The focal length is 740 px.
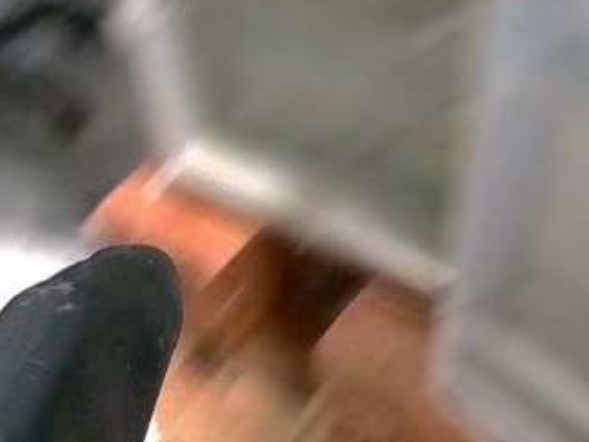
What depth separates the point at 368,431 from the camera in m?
0.879

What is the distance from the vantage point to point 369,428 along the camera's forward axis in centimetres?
86.9

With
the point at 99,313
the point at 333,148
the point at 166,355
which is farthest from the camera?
the point at 333,148

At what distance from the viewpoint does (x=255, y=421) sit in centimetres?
95.5

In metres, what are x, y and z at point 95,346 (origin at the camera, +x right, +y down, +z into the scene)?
(-0.019, 0.012, 0.073)

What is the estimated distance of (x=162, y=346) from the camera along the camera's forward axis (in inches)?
3.85

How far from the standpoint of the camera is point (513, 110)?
425mm

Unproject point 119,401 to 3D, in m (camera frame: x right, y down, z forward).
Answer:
(-0.018, 0.019, 0.080)

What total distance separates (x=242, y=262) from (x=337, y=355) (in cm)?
17.1

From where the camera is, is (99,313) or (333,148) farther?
(333,148)

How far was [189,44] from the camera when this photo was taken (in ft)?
2.847

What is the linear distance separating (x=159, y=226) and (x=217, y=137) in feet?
0.440

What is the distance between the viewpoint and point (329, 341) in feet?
2.685

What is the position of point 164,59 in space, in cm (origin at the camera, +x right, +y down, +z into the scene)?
(-14.4, -18.0, 84.6)

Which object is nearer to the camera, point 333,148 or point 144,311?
point 144,311

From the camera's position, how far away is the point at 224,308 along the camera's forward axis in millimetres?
911

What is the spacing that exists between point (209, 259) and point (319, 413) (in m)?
0.248

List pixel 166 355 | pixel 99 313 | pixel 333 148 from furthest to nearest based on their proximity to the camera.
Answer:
1. pixel 333 148
2. pixel 166 355
3. pixel 99 313

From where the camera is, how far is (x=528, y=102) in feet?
1.346

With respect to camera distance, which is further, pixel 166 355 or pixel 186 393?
pixel 186 393

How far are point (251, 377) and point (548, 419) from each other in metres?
0.525

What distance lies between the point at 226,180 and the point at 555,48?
0.561 meters
